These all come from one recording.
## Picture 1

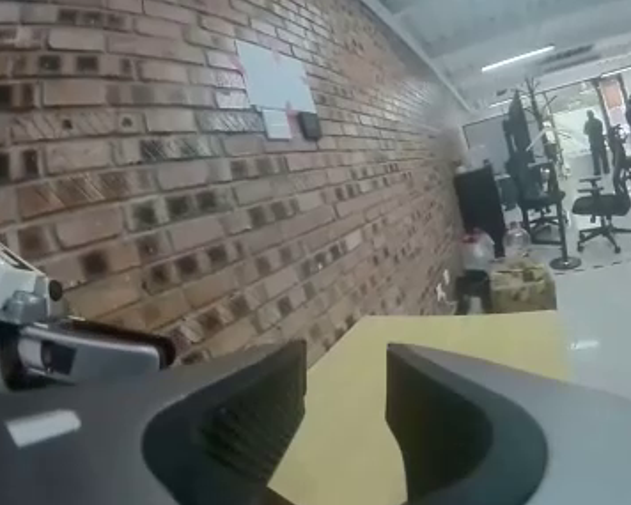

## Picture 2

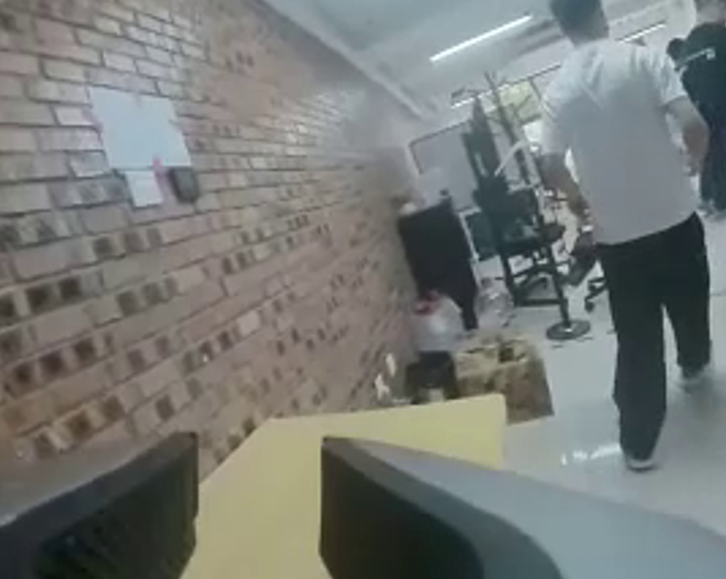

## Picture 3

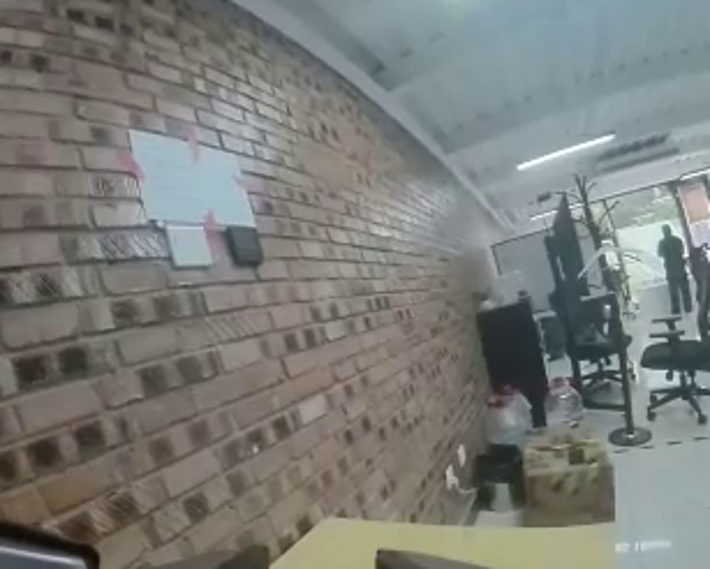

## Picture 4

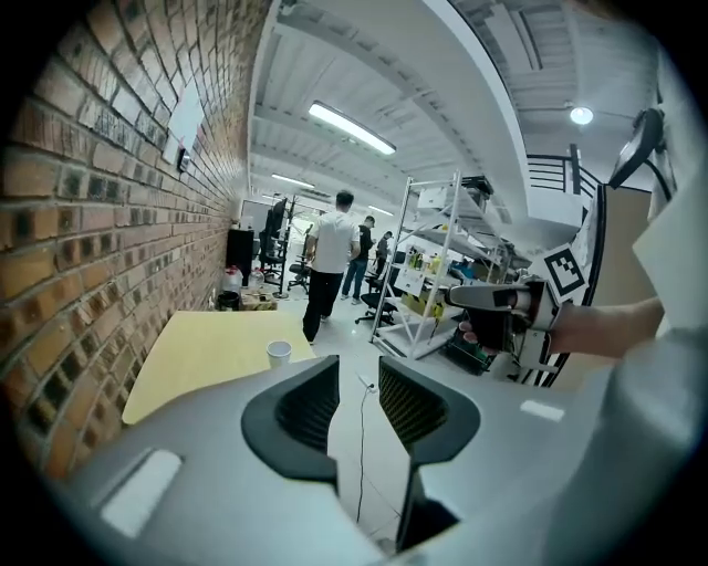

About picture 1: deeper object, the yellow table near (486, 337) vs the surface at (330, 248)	the surface at (330, 248)
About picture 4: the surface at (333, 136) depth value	221.2 cm
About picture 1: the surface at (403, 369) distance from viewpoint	9.9 cm
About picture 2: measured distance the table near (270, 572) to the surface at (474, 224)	371.3 cm
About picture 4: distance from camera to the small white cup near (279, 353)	46.1 cm
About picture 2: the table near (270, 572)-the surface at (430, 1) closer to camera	the table near (270, 572)
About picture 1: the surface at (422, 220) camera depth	153.3 cm
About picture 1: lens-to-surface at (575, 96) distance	272.8 cm
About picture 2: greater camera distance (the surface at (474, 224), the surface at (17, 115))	the surface at (474, 224)
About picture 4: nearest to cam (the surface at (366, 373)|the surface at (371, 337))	the surface at (366, 373)
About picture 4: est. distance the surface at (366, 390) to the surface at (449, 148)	319.4 cm
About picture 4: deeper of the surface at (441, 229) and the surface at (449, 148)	the surface at (449, 148)
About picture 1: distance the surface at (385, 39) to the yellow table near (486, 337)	200.4 cm
